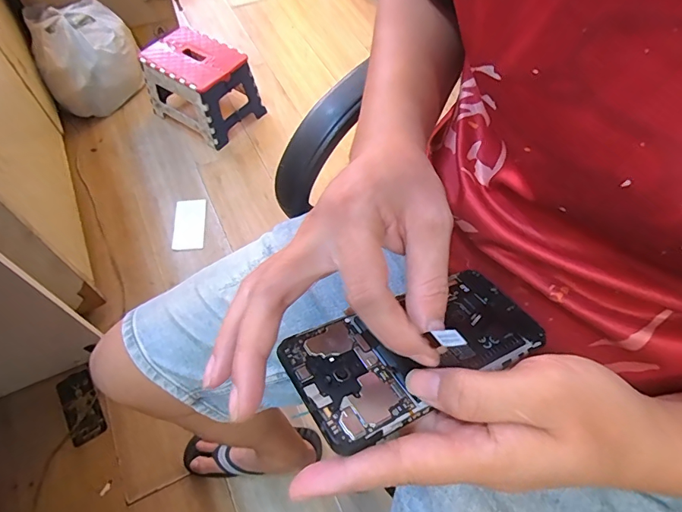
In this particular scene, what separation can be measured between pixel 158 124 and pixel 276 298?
140.1cm

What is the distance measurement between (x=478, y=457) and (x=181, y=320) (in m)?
0.344

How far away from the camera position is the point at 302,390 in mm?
221

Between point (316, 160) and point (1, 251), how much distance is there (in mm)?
630

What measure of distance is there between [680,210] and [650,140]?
3.3 cm

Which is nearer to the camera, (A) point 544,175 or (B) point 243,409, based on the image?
(B) point 243,409

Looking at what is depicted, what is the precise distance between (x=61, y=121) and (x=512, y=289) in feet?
4.931

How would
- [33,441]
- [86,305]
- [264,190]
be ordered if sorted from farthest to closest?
[264,190] → [86,305] → [33,441]

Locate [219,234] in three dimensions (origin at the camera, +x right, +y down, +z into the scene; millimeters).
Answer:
(-335, -60, 1176)

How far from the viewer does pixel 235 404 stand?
7.47 inches

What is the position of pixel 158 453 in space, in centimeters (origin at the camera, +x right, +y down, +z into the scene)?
(-37.8, 40.8, 88.6)

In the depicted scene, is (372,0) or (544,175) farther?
(372,0)

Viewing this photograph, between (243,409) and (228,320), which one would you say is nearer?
(243,409)

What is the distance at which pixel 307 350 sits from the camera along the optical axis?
0.787ft

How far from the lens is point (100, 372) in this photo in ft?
1.537

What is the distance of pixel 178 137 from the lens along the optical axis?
54.15 inches

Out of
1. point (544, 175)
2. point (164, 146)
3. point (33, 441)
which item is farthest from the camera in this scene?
point (164, 146)

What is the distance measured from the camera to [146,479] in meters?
0.865

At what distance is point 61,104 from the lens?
1385 millimetres

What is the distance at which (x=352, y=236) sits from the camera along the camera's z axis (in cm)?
21.5

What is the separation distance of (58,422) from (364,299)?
39.49 inches

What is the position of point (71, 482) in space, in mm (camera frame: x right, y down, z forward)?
(-543, 456, 860)
